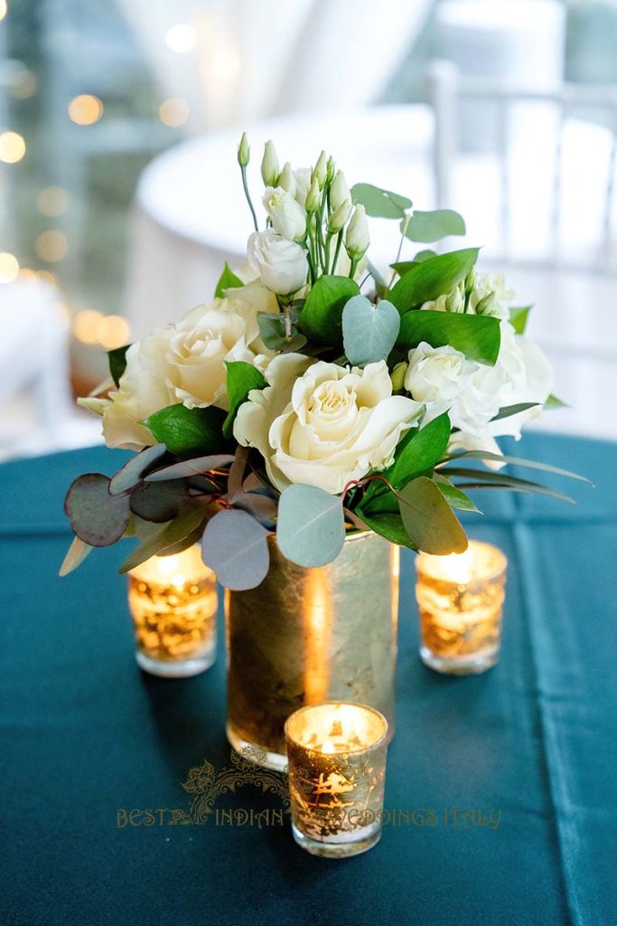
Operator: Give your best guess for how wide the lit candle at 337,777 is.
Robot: 5.1cm
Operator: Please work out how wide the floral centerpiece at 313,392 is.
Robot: 28.4cm
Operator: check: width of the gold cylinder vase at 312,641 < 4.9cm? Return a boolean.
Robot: False
